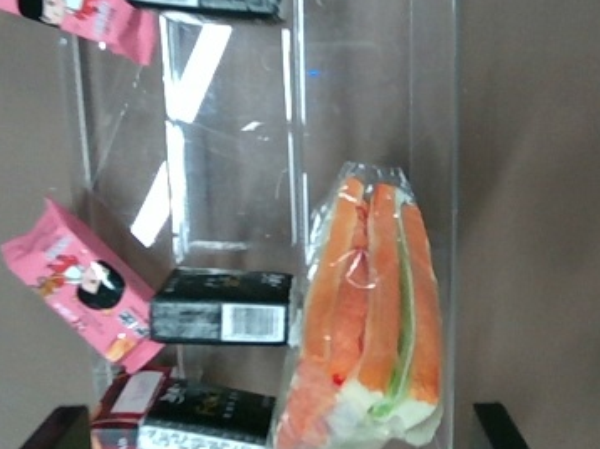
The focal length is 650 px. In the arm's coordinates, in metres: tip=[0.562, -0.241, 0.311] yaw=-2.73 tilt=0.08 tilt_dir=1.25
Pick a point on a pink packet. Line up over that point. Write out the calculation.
Pink packet: pixel (76, 280)
Spot straight below the gripper: (316, 279)
Offset right in the image ≈ -0.168 m
Offset up in the image ≈ -0.051 m
Image right, in the arm's axes = (cos(yaw), sin(yaw)) = (cos(-2.73), sin(-2.73)) = (-0.916, -0.400)
Image up, in the arm's axes = (-sin(yaw), cos(yaw)) = (0.400, -0.916)
Move = offset right × image right + offset up × image up = -0.168 × (-0.916, -0.400) + (-0.051) × (0.400, -0.916) = (0.133, 0.114) m
New position = tip + move = (0.562, -0.241) + (0.133, 0.114) = (0.695, -0.127) m
Distance to move = √(0.133² + 0.114²) = 0.175 m
Lined up already (within 0.02 m)? 0.175 ≥ 0.02, so no
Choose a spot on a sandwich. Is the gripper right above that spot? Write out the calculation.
Sandwich: pixel (361, 320)
Spot straight below the gripper: (316, 279)
Offset right in the image ≈ 0.018 m
Offset up in the image ≈ -0.010 m
Image right, in the arm's axes = (cos(yaw), sin(yaw)) = (cos(-2.73), sin(-2.73)) = (-0.916, -0.400)
Image up, in the arm's axes = (-sin(yaw), cos(yaw)) = (0.400, -0.916)
Move = offset right × image right + offset up × image up = 0.018 × (-0.916, -0.400) + (-0.010) × (0.400, -0.916) = (-0.020, 0.002) m
New position = tip + move = (0.562, -0.241) + (-0.020, 0.002) = (0.542, -0.239) m
Distance to move = √((-0.020)² + 0.002²) = 0.02010 m
Lined up (within 0.02 m)? 0.02010 ≥ 0.02, so no
